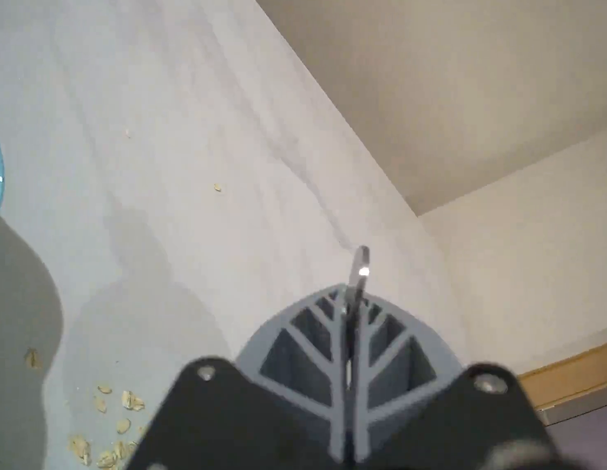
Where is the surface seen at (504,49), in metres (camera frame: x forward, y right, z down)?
(0.880, 0.496, -0.456)

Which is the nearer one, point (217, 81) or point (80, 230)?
point (80, 230)

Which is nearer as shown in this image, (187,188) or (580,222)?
(187,188)

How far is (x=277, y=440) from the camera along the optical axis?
2.54 inches

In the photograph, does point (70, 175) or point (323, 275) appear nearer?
point (70, 175)

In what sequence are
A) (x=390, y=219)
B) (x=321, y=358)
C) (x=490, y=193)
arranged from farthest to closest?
(x=490, y=193) > (x=390, y=219) > (x=321, y=358)

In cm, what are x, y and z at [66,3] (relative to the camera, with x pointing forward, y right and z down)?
(27.9, -18.8, -17.4)

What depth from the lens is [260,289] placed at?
0.360 metres

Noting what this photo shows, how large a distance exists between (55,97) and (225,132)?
0.602 ft

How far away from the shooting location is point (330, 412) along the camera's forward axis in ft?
0.244

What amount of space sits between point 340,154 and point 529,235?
0.697 metres

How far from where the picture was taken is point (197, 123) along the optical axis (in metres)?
0.374

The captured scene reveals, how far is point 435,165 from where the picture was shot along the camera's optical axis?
1184 millimetres

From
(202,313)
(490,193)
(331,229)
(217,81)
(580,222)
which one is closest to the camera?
(202,313)

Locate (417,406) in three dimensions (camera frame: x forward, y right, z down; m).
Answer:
(0.073, 0.021, 0.032)

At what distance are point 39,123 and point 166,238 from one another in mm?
110

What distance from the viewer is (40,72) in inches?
9.52

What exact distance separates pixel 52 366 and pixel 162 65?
0.279m

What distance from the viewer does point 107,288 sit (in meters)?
0.236

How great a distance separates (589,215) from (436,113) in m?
0.511

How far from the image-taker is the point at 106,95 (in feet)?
0.946

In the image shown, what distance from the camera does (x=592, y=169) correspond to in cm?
103.4

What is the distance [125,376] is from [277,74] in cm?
51.0
